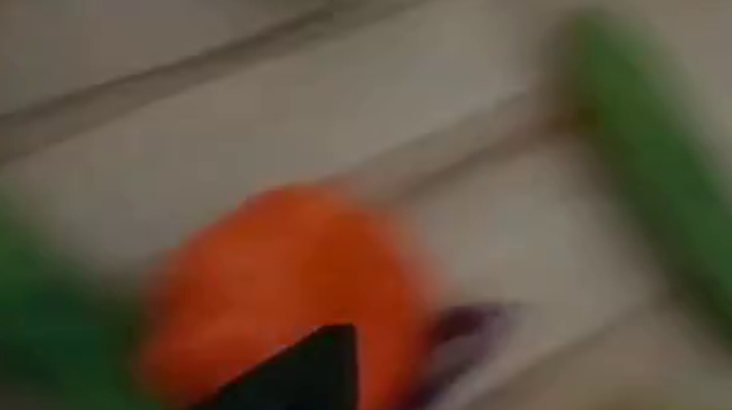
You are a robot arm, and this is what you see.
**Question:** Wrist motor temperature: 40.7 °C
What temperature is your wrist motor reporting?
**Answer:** 40.7 °C

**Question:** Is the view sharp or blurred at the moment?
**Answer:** Mostly blurred

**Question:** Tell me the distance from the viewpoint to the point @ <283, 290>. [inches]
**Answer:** About 8.7 inches

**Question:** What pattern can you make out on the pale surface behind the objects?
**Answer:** It has darker diagonal lines running across it, dividing it into plank-like or tile-like sections.

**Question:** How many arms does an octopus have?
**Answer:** Eight

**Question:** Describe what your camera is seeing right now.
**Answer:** It's a blurry close-up of a rounded orange object with green objects to either side, a bit of dark purple, and a dark pointed tip in front, all against a pale lined surface.

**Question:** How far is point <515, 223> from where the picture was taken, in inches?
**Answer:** About 11.1 inches

